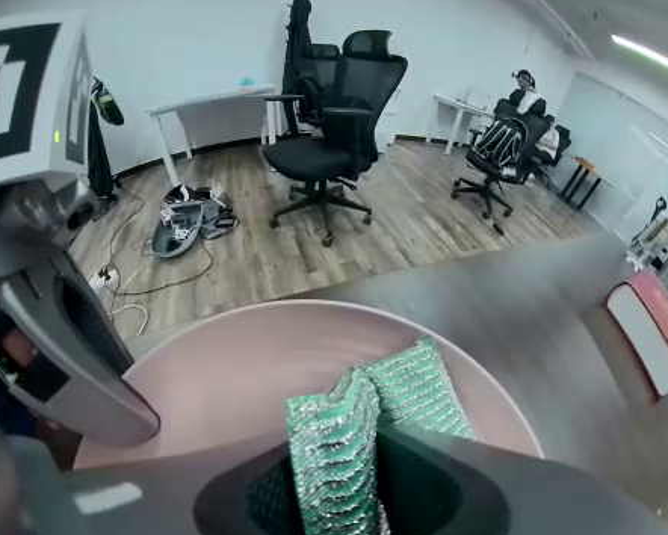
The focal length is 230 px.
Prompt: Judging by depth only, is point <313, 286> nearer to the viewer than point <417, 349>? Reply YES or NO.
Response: NO

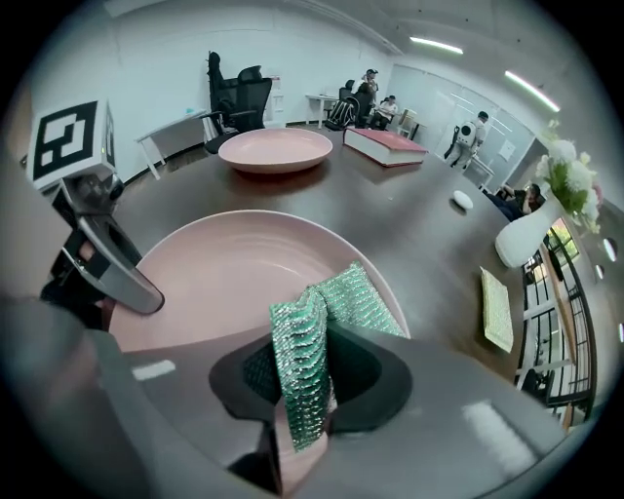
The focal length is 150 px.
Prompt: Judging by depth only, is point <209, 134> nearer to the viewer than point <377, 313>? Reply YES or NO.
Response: NO

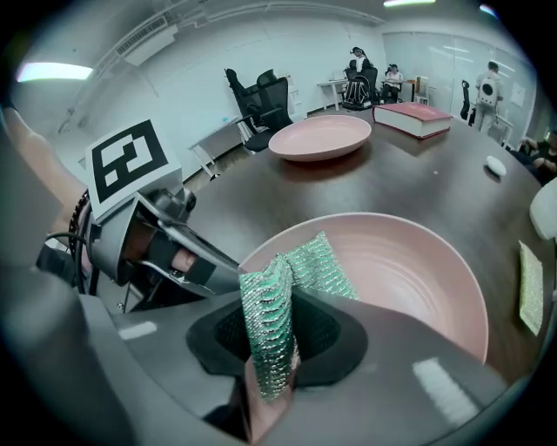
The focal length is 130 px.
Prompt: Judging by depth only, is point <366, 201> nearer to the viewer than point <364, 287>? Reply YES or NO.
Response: NO

